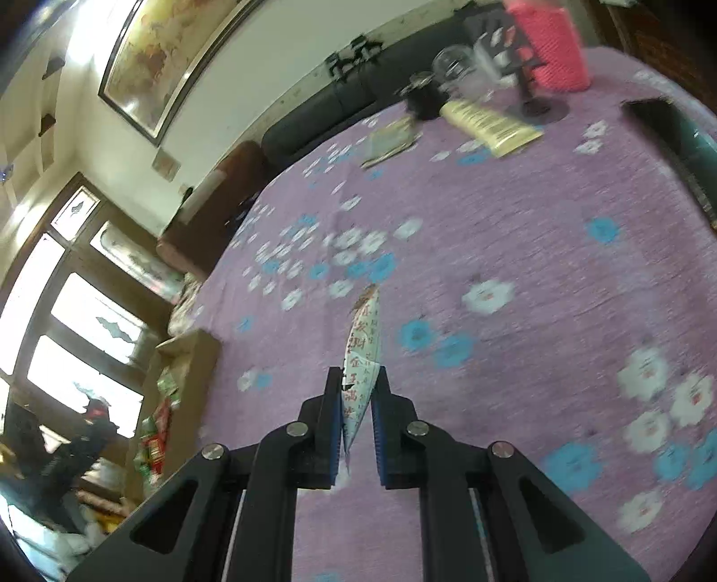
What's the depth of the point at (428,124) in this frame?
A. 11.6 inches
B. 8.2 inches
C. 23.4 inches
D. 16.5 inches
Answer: A.
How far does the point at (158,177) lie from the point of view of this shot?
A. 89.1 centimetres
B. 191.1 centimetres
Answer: B.
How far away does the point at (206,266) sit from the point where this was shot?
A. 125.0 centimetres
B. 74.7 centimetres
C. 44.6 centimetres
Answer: A.
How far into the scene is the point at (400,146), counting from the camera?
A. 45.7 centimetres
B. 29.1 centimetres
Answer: B.
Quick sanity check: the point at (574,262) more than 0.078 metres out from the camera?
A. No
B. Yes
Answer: B.
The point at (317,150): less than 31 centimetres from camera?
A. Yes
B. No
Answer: B.
